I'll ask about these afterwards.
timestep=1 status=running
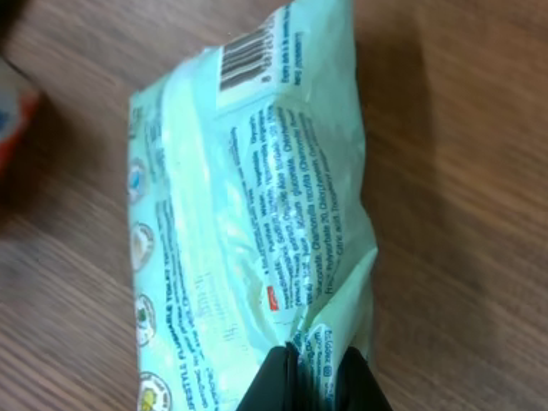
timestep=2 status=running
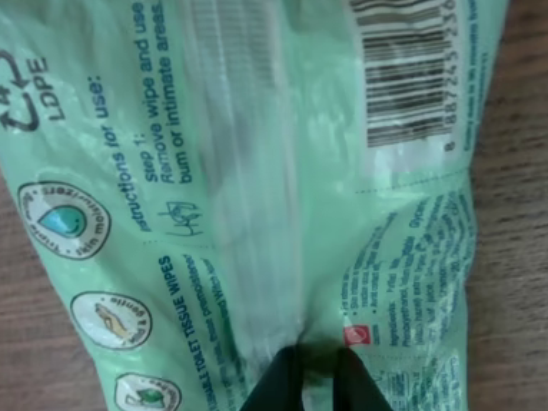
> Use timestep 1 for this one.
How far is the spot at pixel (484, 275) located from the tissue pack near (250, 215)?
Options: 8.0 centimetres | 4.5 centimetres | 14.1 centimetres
8.0 centimetres
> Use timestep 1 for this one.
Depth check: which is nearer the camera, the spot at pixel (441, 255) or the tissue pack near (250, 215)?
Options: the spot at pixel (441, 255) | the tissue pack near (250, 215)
the tissue pack near (250, 215)
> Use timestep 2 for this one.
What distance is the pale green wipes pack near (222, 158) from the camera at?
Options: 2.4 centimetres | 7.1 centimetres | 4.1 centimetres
7.1 centimetres
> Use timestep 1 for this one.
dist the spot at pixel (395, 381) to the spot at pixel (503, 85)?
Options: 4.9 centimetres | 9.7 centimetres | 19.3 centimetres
9.7 centimetres
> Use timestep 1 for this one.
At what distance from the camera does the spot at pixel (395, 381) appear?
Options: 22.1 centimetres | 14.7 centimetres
14.7 centimetres
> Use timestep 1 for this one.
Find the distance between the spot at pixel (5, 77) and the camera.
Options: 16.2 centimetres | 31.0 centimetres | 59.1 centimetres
16.2 centimetres
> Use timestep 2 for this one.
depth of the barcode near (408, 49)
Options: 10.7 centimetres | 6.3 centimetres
6.3 centimetres
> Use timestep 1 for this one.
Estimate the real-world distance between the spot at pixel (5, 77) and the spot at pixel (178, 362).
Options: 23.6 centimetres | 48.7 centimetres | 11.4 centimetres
11.4 centimetres
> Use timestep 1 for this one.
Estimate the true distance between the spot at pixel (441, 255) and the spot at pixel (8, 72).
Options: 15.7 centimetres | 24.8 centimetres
15.7 centimetres
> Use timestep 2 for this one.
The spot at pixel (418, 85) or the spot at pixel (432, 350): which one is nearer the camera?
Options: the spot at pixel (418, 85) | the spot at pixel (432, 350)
the spot at pixel (418, 85)
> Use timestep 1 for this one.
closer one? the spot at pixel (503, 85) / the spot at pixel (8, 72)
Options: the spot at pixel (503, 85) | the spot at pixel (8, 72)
the spot at pixel (503, 85)
